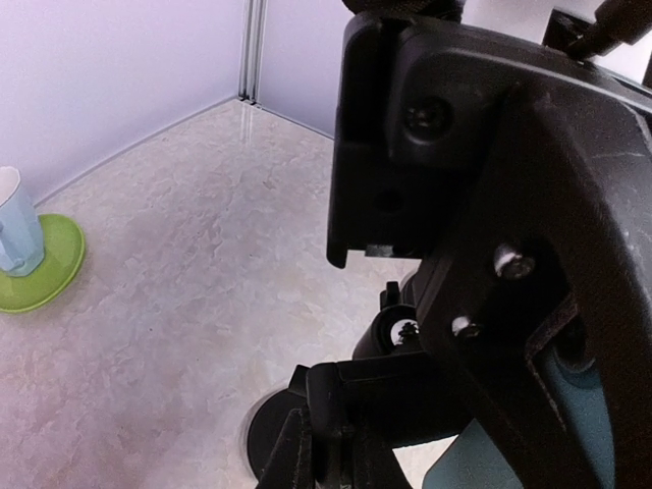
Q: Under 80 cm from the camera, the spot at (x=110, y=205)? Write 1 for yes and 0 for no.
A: 1
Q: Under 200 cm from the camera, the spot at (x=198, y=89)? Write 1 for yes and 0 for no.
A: 1
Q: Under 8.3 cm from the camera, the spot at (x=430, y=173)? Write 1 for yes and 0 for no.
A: 1
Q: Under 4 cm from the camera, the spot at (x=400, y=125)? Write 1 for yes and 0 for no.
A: 0
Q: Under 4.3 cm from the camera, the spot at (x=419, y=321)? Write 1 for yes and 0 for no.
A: 0
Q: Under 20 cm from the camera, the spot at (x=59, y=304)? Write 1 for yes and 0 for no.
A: 0
